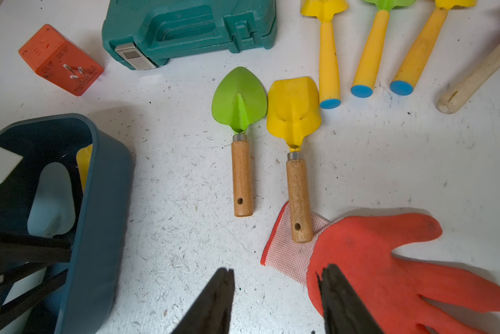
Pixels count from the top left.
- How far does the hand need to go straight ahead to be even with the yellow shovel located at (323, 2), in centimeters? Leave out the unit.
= 27.1
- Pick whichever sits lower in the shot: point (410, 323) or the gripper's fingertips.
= point (410, 323)
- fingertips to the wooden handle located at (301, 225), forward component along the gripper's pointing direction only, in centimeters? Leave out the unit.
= 9.7
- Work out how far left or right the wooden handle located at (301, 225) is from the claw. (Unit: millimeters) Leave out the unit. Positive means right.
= +28
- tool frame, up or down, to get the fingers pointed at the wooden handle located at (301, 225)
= down
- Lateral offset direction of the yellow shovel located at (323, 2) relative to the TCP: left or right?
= right
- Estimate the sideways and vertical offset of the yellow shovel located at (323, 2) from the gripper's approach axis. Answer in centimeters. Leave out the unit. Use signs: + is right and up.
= (+6.5, +14.4)
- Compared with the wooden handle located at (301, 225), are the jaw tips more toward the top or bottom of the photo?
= bottom
